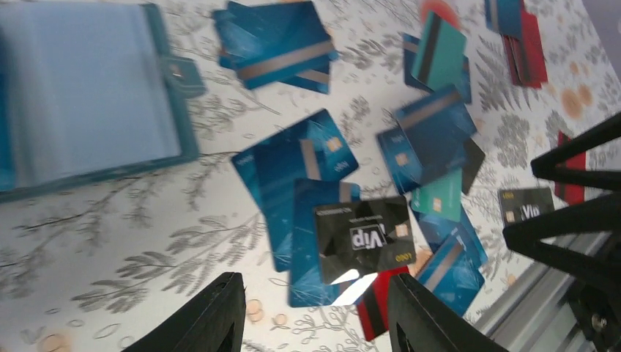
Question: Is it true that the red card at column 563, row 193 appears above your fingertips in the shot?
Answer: yep

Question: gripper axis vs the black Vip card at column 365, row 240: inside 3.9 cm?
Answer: nope

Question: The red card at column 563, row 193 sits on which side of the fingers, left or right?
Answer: right

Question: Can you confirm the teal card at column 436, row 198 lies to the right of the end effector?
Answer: yep

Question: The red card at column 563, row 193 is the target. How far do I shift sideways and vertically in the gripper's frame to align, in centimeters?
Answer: right 27.7 cm / down 9.6 cm

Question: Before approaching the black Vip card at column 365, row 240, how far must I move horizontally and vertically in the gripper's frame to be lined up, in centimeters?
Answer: right 3.6 cm / down 7.1 cm

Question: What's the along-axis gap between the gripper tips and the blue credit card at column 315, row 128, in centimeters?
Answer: 15.8 cm

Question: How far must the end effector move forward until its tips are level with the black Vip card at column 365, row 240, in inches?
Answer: 4.8 in

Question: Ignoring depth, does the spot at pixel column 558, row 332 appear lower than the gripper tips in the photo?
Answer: yep

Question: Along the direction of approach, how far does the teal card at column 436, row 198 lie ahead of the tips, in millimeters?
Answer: 168 mm

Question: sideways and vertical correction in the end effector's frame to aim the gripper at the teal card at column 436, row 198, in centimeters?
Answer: right 10.3 cm / down 6.1 cm

